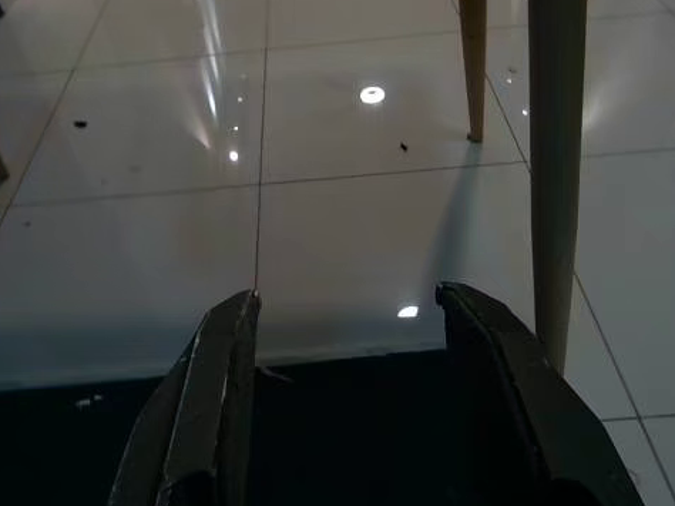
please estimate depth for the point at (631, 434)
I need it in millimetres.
849 millimetres
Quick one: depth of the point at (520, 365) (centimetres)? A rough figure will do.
9 centimetres
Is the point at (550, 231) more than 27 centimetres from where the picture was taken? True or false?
true
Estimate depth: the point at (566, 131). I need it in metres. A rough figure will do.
0.55 metres
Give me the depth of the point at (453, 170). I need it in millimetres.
1225 millimetres
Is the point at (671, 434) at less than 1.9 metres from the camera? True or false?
true
